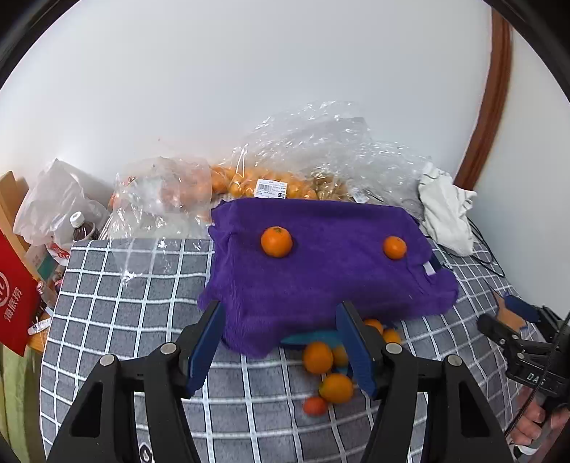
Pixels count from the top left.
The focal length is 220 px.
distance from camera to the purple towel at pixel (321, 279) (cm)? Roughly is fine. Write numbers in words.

twenty-nine centimetres

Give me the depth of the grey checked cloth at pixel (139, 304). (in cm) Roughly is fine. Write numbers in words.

twenty-three centimetres

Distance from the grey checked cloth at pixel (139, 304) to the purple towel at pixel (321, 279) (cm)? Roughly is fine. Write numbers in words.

twenty-four centimetres

